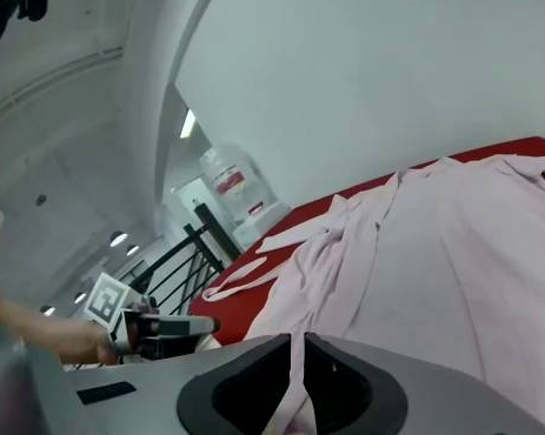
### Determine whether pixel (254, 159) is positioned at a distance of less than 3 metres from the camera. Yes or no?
yes

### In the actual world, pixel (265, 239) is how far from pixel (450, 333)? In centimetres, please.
69.3 centimetres

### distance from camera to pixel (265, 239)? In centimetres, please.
75.8 centimetres

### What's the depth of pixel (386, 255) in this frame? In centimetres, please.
24.1 centimetres

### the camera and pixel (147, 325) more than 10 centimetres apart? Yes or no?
yes

